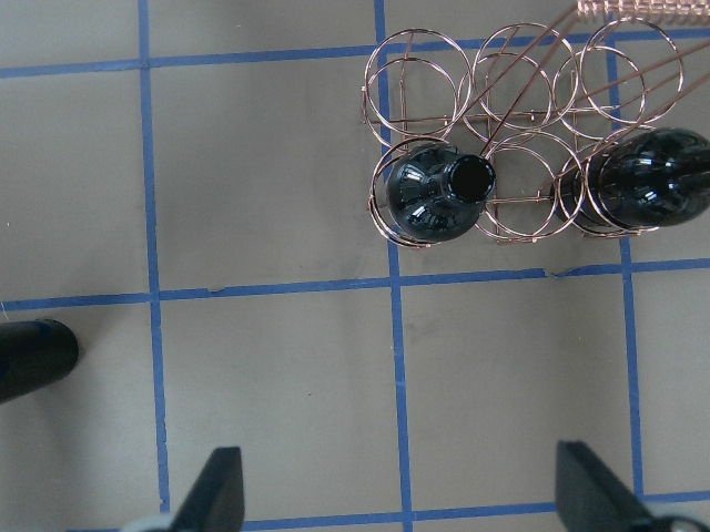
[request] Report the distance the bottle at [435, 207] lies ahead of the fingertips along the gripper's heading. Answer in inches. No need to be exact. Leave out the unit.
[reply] 7
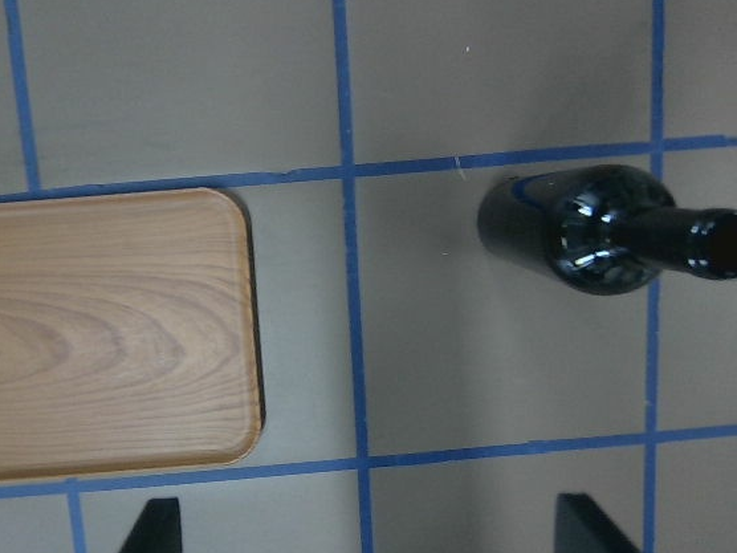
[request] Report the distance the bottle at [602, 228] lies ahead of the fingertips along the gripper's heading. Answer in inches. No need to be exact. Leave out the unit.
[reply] 7
